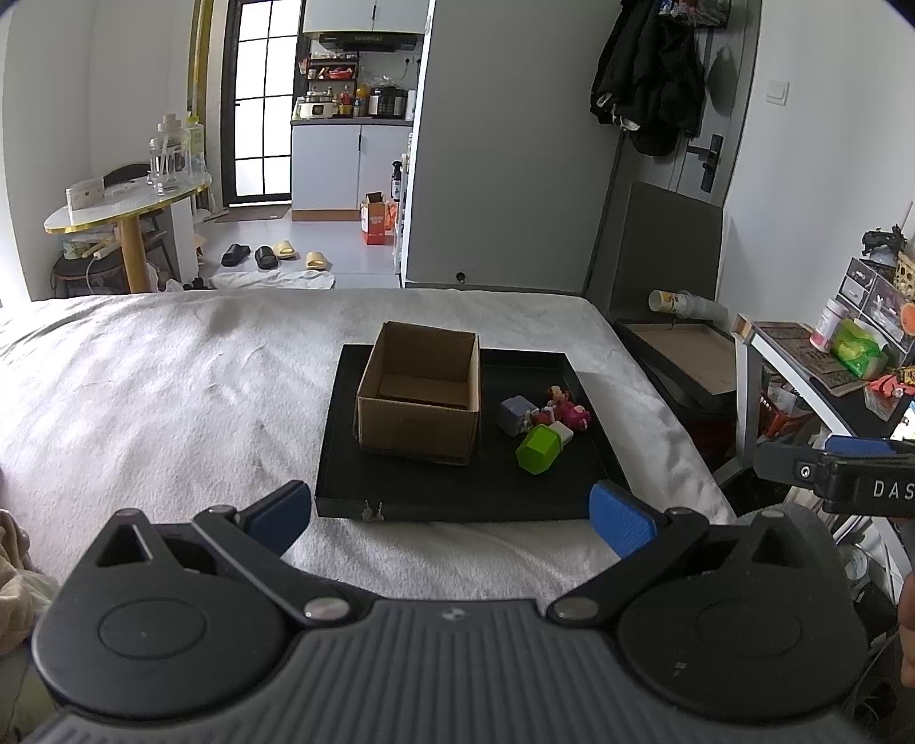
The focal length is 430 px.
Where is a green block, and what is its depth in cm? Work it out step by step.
Pixel: (541, 445)
Endpoints: (524, 470), (553, 430)
Span in the image = √((553 − 524)² + (470 − 430)²) = 49 px
Physical span ≈ 6.7 cm
Distance = focal length × physical span ÷ span in the image = 430 × 6.7 ÷ 49 = 58.8 cm
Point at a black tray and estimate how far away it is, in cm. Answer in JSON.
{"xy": [490, 489], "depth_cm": 54.4}
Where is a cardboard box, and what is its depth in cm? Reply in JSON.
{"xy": [440, 365], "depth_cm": 67.8}
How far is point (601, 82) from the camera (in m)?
1.333
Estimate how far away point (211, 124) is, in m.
2.546
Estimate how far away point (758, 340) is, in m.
0.553
